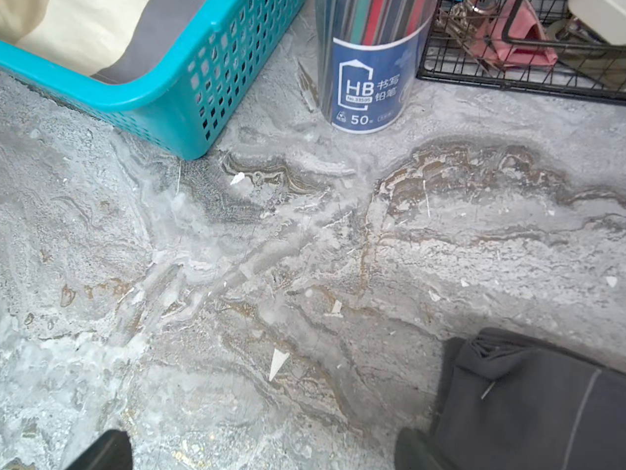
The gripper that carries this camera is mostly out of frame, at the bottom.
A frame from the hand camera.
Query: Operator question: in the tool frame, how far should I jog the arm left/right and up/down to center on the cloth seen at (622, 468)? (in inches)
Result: right 6.2 inches; down 2.3 inches
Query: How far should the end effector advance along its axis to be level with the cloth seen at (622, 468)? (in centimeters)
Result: 3.4 centimeters
